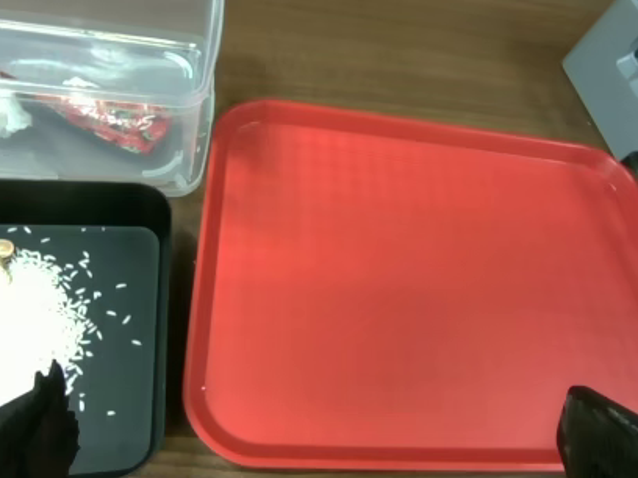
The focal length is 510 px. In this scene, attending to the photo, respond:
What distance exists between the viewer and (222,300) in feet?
1.16

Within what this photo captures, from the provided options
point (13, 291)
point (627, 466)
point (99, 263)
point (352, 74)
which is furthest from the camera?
point (352, 74)

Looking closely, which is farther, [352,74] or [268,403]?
[352,74]

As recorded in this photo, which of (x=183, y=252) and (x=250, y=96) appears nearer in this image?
(x=183, y=252)

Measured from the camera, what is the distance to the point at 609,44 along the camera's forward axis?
55.0 centimetres

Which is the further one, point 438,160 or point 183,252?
point 438,160

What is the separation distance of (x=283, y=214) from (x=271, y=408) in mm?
150

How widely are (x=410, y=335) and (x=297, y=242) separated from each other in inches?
4.28

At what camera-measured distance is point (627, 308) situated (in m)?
0.42

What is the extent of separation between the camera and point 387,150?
463mm

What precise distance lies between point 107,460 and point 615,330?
384mm

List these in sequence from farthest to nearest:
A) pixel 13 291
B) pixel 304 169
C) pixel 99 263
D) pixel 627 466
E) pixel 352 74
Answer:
pixel 352 74 > pixel 304 169 > pixel 99 263 > pixel 13 291 > pixel 627 466

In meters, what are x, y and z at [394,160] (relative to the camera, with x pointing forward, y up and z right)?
(0.459, 0.072, 0.069)

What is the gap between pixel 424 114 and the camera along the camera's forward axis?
1.646 feet

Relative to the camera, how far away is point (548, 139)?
49.6 centimetres

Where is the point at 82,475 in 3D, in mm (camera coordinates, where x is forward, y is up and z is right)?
(275, -129, -129)

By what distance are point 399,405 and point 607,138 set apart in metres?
0.39

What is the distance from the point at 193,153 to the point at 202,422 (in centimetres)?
20.7

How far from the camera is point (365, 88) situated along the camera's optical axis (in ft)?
1.66

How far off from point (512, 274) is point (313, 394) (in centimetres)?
19.8

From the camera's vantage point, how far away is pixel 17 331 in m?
0.31

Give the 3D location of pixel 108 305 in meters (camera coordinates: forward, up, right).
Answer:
(0.335, -0.044, -0.139)

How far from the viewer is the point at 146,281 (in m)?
0.35
